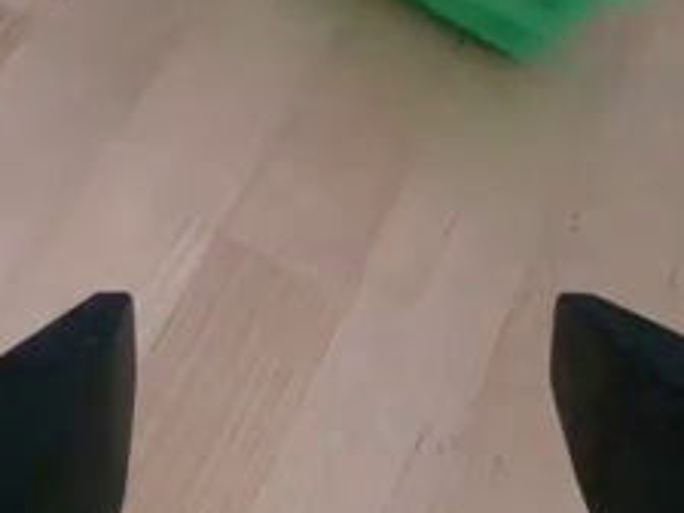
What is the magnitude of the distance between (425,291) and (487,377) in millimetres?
33

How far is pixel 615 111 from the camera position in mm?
375

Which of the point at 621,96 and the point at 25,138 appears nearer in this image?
the point at 25,138

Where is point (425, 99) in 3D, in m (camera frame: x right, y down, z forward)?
(0.030, -0.057, 0.359)

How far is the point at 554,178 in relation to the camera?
1.166 feet

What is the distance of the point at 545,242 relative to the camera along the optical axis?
0.343m

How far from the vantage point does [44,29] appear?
13.22 inches

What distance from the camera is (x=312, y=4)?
36.7 cm

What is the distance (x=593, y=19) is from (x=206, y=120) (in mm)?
165

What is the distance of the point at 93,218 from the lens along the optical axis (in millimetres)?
309

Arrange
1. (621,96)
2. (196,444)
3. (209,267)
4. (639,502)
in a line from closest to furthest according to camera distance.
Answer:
(639,502), (196,444), (209,267), (621,96)

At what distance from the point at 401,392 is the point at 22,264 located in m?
0.121

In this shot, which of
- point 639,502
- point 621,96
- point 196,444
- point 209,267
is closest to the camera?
point 639,502

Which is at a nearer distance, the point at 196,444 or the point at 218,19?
the point at 196,444

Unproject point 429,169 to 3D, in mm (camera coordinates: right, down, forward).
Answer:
(30, -31, 345)

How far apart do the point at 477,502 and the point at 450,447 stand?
17 mm

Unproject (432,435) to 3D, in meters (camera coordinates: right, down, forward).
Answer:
(0.026, 0.052, 0.303)

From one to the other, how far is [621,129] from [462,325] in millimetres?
107

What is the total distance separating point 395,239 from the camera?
330 millimetres

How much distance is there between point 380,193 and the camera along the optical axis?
0.336 m

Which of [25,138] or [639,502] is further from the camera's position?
[25,138]

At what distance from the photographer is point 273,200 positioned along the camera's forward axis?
0.326m

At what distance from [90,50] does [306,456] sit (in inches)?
6.18
